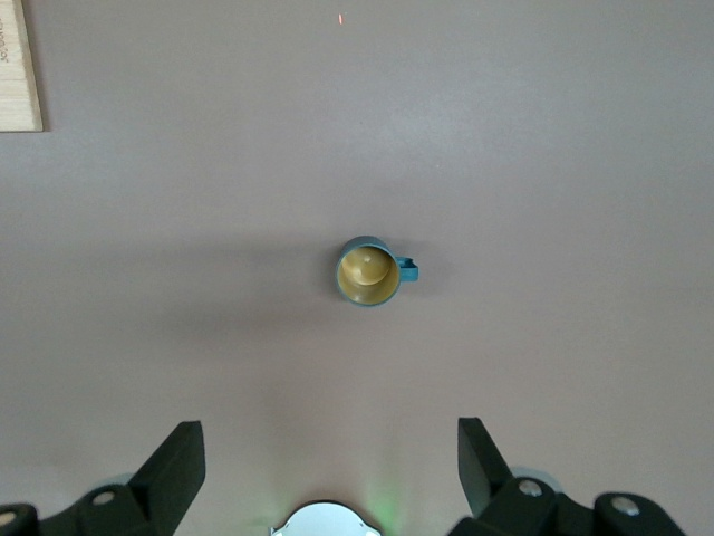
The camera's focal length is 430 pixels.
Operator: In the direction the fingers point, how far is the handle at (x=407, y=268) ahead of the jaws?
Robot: About 431 mm along the axis.
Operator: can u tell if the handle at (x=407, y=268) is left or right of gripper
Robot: Hmm, right.
